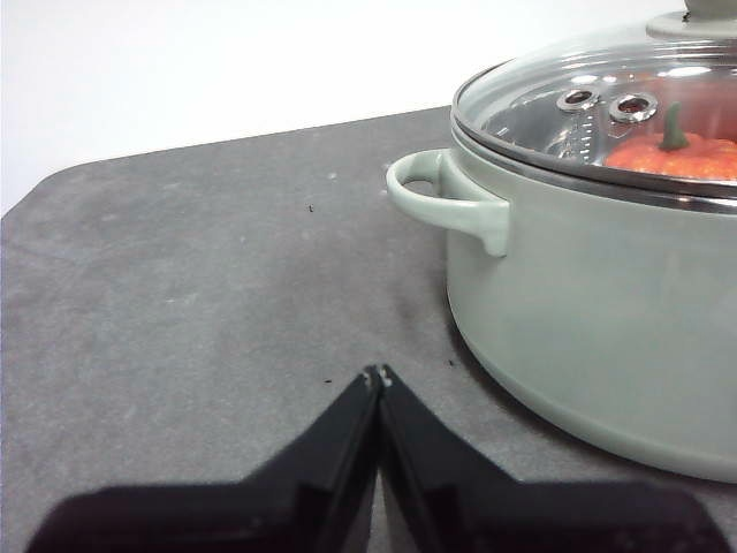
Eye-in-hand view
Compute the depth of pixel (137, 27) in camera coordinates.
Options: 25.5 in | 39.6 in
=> 25.5 in
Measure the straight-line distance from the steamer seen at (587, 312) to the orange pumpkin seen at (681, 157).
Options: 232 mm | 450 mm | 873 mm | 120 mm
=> 120 mm
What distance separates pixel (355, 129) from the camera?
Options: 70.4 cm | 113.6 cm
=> 70.4 cm
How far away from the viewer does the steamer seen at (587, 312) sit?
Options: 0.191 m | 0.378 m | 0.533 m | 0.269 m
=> 0.191 m
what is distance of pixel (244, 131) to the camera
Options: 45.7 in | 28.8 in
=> 28.8 in
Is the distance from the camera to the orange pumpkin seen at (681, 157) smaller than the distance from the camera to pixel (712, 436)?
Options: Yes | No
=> No
